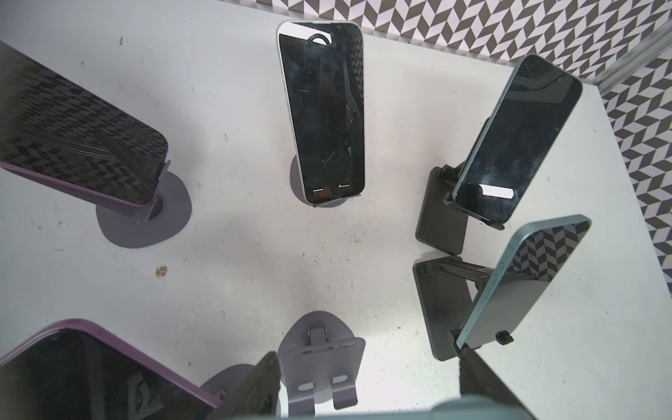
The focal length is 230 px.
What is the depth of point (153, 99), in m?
0.297
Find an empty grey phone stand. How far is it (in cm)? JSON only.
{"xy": [319, 366], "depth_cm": 17.7}
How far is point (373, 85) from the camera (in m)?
0.391
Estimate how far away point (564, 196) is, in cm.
42.9
